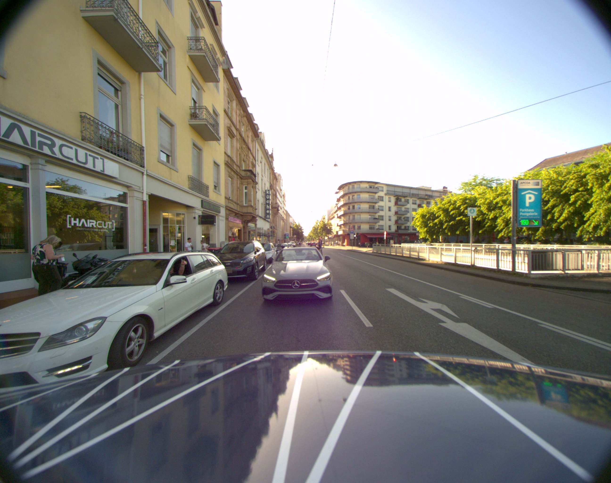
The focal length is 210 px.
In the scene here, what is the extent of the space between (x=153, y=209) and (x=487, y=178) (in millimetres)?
52110

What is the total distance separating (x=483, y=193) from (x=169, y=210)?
31566mm

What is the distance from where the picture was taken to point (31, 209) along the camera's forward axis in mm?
5368

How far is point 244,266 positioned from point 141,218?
15.6 ft

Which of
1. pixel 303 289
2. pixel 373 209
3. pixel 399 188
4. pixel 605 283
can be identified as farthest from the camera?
pixel 399 188

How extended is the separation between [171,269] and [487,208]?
29.1 metres

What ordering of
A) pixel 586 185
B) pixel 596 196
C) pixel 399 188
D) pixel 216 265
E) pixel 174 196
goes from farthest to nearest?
1. pixel 399 188
2. pixel 586 185
3. pixel 596 196
4. pixel 174 196
5. pixel 216 265

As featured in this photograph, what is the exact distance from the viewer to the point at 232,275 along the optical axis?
26.6 feet

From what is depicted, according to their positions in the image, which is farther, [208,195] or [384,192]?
[384,192]

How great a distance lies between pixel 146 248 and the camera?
29.9 ft

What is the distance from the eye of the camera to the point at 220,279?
574cm

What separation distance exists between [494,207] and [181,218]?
2947cm

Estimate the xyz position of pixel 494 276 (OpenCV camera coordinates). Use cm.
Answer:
(826, 142, 945)

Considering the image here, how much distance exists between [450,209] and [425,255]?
1625 centimetres

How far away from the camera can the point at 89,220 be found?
32.5ft

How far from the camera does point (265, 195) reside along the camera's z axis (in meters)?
36.9

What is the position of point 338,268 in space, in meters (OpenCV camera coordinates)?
(1.94, 1.47, 13.16)

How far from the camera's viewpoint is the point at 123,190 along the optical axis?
8.20 m

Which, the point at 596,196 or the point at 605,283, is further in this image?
the point at 596,196

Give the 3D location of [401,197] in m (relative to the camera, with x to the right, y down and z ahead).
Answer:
(29.08, -14.26, 65.54)

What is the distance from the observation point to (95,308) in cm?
287

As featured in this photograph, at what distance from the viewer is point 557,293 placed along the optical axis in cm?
685
